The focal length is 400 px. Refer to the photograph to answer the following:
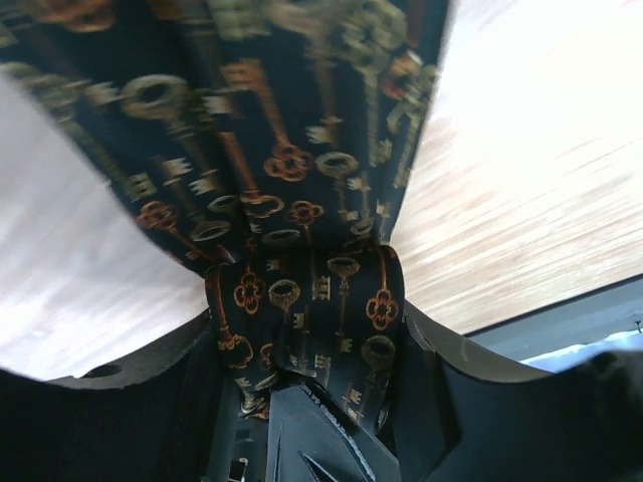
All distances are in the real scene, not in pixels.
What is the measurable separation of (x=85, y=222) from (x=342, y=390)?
8.7 centimetres

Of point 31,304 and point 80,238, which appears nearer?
point 80,238

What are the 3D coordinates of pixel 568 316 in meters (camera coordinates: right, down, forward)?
(0.156, 0.047, 0.248)

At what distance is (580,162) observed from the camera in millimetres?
118

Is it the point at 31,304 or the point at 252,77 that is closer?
the point at 252,77

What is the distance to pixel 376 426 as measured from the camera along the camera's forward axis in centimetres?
11.9

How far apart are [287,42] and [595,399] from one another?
67 millimetres

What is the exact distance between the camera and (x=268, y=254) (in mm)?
113

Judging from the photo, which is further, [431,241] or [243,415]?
[431,241]

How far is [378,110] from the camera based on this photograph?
83mm

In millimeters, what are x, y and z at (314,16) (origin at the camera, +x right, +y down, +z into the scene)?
(-1, -38, 66)

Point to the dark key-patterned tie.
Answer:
(291, 161)

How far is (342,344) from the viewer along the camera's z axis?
0.110 meters

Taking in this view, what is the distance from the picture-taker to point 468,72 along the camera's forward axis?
0.085 metres

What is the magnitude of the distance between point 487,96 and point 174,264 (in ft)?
0.351

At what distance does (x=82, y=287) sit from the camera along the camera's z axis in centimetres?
13.9

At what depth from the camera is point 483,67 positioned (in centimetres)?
8.4

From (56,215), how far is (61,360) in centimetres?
13.1
